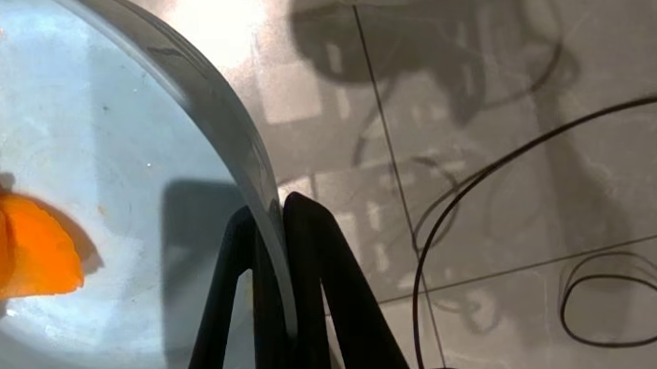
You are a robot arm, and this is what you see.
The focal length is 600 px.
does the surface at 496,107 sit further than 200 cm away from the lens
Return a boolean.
false
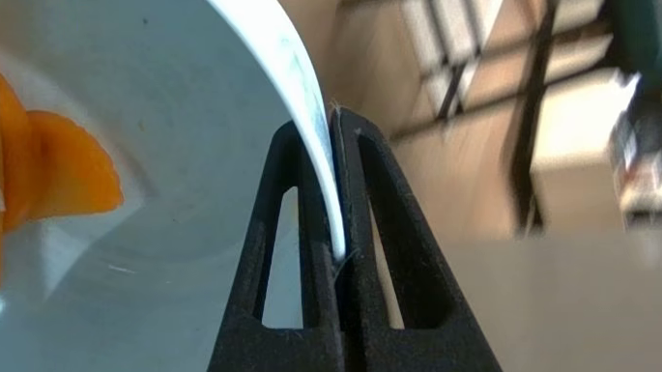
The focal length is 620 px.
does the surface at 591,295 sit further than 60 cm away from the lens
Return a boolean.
true
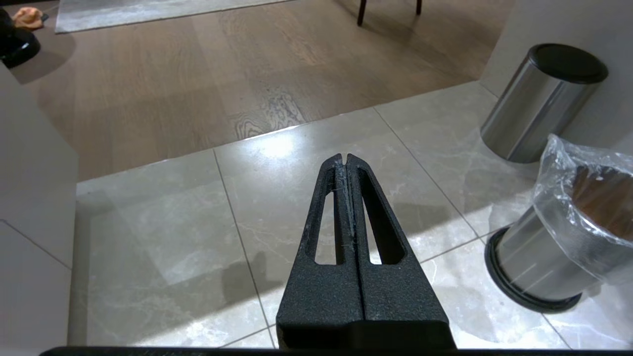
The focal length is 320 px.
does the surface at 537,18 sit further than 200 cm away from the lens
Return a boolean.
false
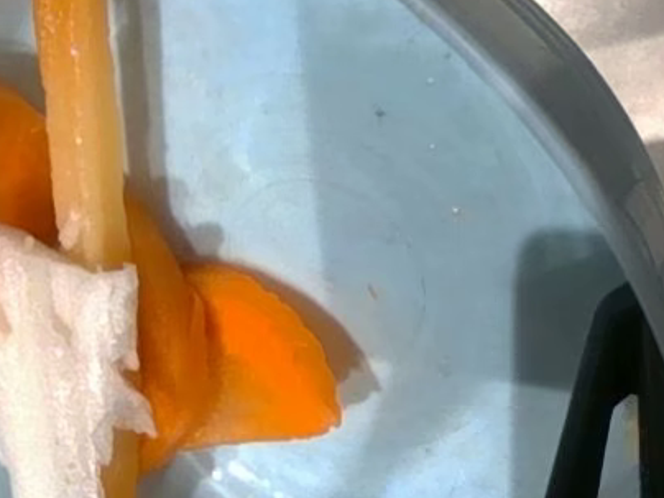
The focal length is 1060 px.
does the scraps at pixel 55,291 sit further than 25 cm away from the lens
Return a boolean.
false
